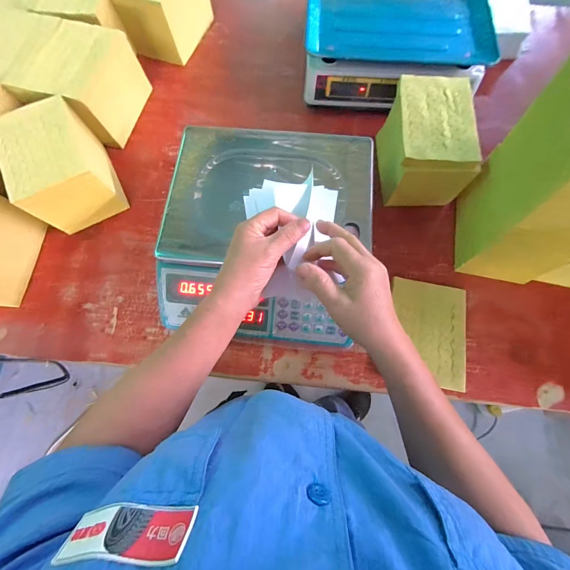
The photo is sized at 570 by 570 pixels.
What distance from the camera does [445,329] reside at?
0.447 metres

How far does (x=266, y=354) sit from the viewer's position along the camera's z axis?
1.473ft

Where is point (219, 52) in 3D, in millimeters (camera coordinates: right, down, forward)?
(-145, -518, 637)

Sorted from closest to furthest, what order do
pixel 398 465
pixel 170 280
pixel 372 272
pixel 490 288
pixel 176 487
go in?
pixel 176 487 → pixel 398 465 → pixel 372 272 → pixel 170 280 → pixel 490 288

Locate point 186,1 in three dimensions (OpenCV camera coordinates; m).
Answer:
(-0.196, -0.564, 0.568)

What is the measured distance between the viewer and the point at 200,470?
0.185 m

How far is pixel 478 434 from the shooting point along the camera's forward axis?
123.0 centimetres

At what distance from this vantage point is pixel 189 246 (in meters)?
0.406

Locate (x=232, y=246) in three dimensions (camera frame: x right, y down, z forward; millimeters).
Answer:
(-58, -42, 314)

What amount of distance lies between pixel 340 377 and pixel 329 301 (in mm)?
194

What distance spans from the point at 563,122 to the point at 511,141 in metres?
0.090

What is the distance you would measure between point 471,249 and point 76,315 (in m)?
0.646

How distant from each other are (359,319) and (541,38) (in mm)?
856

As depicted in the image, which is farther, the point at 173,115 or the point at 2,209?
the point at 173,115

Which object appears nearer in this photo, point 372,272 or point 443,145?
point 372,272

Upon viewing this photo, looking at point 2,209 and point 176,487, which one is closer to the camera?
point 176,487

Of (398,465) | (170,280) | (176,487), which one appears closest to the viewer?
(176,487)

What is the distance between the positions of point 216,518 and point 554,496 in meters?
1.737

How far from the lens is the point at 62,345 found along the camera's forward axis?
46.8 cm

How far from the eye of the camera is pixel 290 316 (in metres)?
0.414

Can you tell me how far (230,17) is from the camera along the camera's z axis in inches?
26.40

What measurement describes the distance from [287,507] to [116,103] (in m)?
0.677

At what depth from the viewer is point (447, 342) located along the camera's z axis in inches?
17.39
